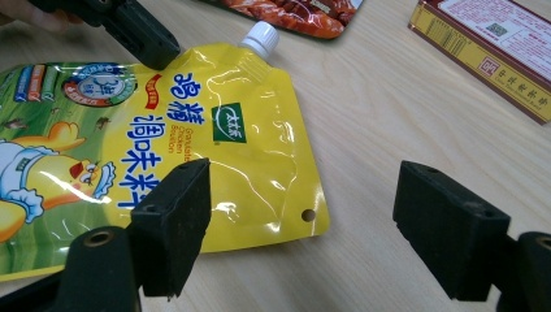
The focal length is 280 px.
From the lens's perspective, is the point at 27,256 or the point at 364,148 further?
the point at 364,148

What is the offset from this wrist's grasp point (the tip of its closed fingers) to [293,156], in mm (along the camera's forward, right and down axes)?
(48, 1, -6)

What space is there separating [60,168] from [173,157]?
0.181 feet

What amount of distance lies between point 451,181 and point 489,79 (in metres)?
0.164

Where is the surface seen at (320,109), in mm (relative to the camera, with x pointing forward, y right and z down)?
(188, 30, -31)

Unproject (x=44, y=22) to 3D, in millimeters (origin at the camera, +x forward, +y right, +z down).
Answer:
(178, -146, -85)

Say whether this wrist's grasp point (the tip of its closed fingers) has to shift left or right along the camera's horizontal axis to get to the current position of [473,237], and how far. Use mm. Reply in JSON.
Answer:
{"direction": "right", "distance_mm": 38}

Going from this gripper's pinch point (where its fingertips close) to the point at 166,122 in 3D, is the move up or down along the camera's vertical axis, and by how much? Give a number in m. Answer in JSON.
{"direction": "up", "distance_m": 0.026}

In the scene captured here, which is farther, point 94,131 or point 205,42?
point 205,42

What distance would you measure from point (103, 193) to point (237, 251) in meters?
0.071

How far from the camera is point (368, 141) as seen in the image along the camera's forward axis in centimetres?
17.6

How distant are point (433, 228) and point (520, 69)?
0.551 feet

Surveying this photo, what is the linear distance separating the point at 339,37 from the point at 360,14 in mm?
36

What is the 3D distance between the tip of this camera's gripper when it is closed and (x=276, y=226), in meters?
0.042

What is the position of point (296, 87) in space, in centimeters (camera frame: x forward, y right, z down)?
(19.8, 1.5, -4.8)

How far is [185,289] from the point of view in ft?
0.444

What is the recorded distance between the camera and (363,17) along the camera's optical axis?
0.237 metres

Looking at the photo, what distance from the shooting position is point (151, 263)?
66mm

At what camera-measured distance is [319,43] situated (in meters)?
0.220

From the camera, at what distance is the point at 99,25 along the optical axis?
17.5 cm

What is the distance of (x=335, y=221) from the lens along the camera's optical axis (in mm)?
151

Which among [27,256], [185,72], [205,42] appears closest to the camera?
[27,256]

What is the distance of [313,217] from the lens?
146 millimetres

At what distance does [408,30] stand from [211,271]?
0.231 m

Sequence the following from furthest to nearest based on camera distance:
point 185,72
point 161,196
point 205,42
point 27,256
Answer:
1. point 205,42
2. point 185,72
3. point 27,256
4. point 161,196

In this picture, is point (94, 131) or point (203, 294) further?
point (94, 131)

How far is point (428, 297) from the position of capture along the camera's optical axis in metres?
0.133
